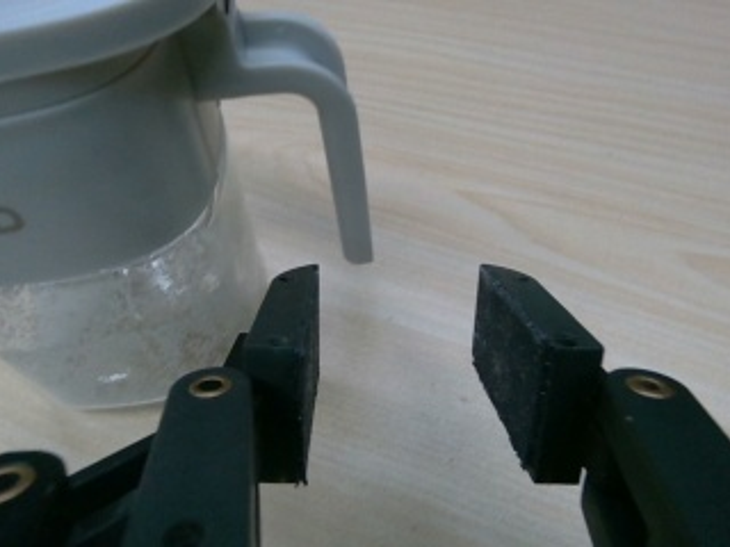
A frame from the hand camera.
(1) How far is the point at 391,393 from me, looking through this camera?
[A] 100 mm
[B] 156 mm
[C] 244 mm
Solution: B
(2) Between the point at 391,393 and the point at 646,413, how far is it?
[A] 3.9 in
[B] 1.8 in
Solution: A
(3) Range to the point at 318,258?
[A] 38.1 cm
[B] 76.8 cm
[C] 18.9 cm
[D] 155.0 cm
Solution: C
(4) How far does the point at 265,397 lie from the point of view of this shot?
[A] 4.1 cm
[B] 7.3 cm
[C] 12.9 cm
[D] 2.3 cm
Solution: B
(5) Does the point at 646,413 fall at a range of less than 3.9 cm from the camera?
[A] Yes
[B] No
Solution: B
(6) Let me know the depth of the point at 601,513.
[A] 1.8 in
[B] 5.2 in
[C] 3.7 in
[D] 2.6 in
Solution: D
